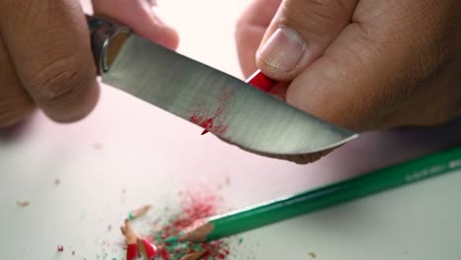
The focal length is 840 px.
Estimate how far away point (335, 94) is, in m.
0.299
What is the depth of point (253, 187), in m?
0.347
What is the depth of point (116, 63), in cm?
31.7
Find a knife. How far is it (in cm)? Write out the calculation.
Position in the image: (206, 96)
Edge pixels: (92, 44), (340, 145)
Span in the image = √((340 - 92)² + (145 - 44)²) = 268 px
Actual span ≈ 9.3 cm
Depth = focal length × actual span / span in the image = 840 × 9.3 / 268 = 29.1 cm
